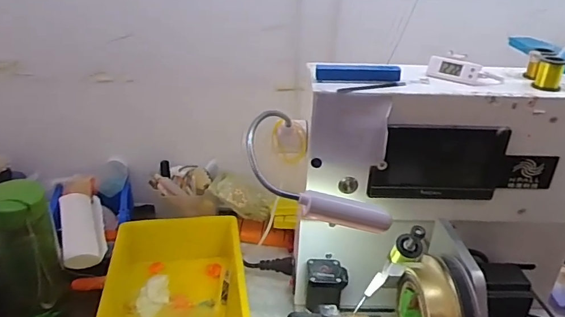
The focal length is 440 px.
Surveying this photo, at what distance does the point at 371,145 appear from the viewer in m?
0.450

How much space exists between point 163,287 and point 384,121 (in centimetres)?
39.7

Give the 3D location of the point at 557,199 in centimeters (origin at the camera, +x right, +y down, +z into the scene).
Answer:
(30.3, 4.5, 49.2)

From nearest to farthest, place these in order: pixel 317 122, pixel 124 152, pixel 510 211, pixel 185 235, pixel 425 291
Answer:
pixel 425 291, pixel 317 122, pixel 510 211, pixel 185 235, pixel 124 152

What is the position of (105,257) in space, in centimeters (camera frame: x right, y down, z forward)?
(-25.3, 14.2, 62.0)

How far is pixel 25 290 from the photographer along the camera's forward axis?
1.947 ft

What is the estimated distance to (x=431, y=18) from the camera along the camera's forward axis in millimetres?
706

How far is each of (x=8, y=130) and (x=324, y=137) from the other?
67.3 centimetres

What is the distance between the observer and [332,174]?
1.557 feet

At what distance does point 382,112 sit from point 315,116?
6.6 centimetres

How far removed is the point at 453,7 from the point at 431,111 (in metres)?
0.345

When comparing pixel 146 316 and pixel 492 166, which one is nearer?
pixel 492 166

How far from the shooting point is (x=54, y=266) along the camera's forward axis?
591 millimetres

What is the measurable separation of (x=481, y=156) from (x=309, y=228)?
0.217 meters

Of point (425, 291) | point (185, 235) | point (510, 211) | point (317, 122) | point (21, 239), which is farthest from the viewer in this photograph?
point (185, 235)

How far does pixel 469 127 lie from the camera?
446mm

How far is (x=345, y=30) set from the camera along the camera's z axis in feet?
2.323

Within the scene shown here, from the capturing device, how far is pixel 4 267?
0.586 m

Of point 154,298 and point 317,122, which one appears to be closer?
point 317,122

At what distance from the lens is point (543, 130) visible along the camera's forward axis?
452 millimetres

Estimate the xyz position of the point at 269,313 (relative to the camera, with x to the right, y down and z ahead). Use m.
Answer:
(-0.019, 0.224, 0.635)

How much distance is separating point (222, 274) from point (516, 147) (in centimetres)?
43.5

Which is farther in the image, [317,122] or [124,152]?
[124,152]
